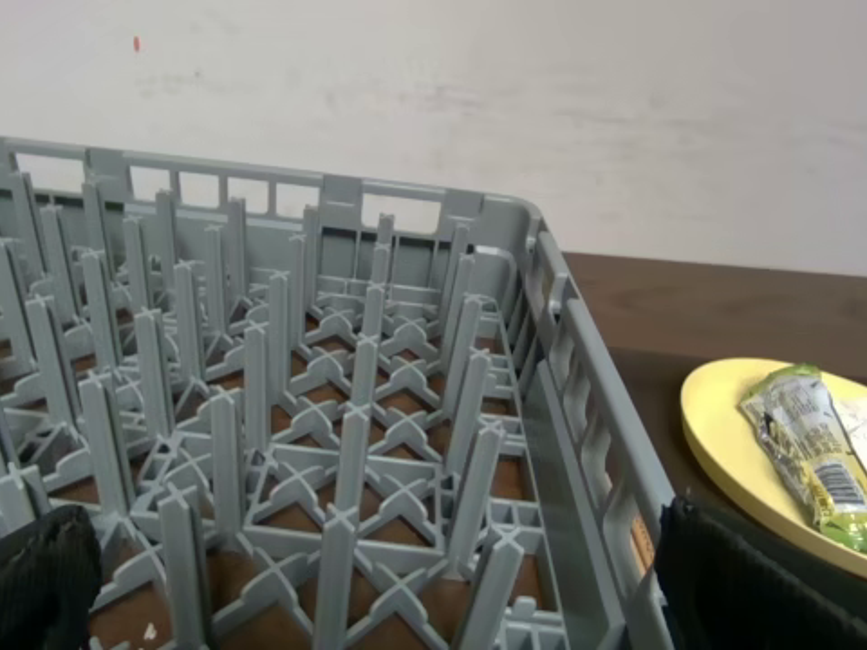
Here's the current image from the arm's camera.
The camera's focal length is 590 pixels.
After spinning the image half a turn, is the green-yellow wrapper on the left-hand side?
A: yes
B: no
A
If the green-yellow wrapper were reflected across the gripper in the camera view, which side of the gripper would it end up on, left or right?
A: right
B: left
B
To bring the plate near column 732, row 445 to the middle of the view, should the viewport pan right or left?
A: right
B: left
A
